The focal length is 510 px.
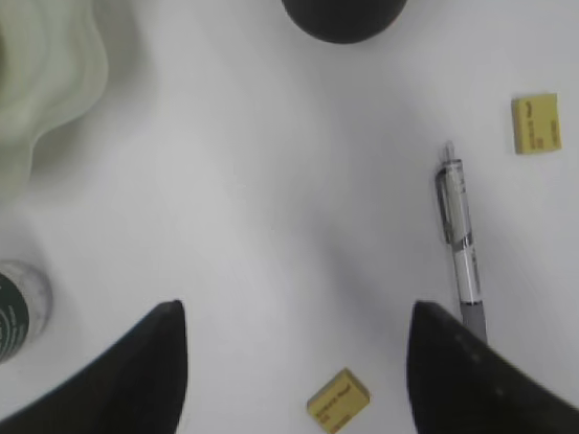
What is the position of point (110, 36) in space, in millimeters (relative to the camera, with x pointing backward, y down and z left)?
(-302, -107, 106)

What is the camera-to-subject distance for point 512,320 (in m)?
0.308

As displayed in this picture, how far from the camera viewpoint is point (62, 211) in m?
0.312

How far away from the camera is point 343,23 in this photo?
269mm

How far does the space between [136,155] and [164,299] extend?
8.9cm

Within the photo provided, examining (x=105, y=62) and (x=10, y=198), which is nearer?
(x=105, y=62)

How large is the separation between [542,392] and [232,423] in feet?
0.874

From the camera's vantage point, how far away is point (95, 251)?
31.3 centimetres

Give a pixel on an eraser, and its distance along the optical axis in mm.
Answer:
[337, 400], 305 mm

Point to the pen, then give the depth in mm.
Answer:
(460, 241), 296 mm

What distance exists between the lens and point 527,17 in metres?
0.293

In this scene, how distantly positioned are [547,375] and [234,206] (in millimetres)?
209

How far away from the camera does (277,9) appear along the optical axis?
29.7 cm

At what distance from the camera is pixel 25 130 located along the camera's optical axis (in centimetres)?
30.4

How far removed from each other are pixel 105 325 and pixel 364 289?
0.159 metres

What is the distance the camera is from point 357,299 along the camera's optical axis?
31.0 cm

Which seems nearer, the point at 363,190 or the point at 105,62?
the point at 105,62

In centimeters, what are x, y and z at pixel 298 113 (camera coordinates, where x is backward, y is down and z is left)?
(-30.2, -6.1, -0.6)

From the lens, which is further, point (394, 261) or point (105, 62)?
point (394, 261)
